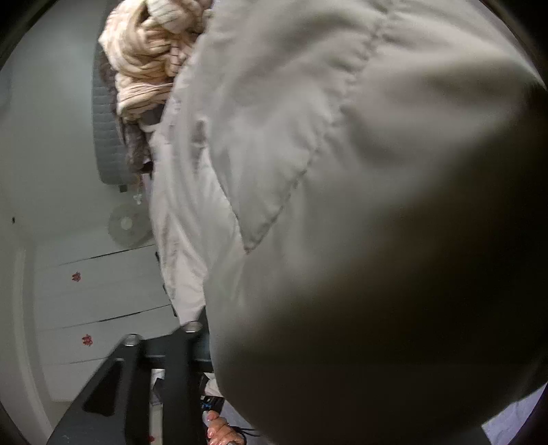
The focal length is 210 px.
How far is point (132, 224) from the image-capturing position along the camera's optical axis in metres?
1.668

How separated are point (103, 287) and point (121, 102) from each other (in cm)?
182.5

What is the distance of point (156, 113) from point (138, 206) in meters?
1.639

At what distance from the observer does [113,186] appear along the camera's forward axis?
144.5 cm

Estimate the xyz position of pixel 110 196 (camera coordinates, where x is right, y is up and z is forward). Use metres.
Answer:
(-1.457, 0.332, 1.472)

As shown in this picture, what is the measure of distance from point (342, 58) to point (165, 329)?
1994 millimetres

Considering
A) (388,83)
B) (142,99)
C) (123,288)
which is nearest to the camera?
(388,83)

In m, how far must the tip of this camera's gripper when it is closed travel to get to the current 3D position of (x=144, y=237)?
2.017

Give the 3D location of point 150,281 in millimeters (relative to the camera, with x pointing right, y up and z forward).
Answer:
(-1099, -437, 1653)

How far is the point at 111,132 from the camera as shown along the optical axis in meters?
1.063

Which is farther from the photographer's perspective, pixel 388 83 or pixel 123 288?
pixel 123 288

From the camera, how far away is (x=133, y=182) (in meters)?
1.539

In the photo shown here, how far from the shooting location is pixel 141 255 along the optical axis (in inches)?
67.45

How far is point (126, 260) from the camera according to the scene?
1613 mm

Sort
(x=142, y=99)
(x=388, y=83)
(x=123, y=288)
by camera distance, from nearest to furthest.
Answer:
1. (x=388, y=83)
2. (x=142, y=99)
3. (x=123, y=288)

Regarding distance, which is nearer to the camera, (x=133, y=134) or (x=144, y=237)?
(x=133, y=134)

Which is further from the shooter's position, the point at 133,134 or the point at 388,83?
the point at 133,134

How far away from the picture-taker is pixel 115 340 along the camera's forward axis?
1310mm

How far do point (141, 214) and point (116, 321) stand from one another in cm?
102.4

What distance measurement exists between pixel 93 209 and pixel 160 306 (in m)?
1.082

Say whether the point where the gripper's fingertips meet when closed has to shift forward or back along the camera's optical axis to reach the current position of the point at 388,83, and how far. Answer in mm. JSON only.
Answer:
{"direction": "back", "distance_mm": 88}

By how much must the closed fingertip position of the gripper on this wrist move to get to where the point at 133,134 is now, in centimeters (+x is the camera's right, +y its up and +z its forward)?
(-33.2, 27.3, 25.6)

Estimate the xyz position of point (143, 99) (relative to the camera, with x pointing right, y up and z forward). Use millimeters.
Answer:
(-256, 266, 298)

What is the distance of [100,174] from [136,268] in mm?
911

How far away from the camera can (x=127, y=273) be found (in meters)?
1.571

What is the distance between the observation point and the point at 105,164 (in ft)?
4.057

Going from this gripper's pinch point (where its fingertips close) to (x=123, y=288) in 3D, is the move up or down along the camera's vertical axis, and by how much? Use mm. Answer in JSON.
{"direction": "down", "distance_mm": 455}
